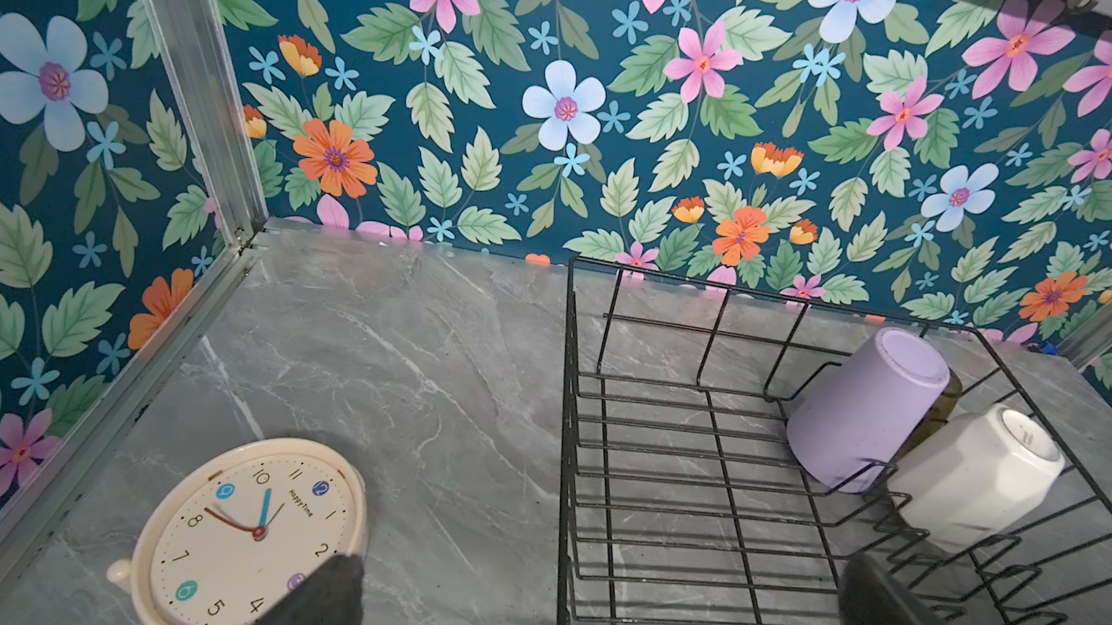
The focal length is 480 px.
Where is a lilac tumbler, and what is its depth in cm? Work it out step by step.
Pixel: (859, 414)
Edges: (810, 472), (923, 340)
Apparent size = sqrt((923 - 810)**2 + (472 - 340)**2) = 174 px
Physical size ~ 14.5 cm
Depth = focal length * physical size / apparent size = 480 * 14.5 / 174 = 40.0 cm
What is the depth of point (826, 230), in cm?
63.3
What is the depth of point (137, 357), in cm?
45.3
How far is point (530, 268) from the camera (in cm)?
60.7
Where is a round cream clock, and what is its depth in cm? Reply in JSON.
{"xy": [251, 522], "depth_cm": 31.8}
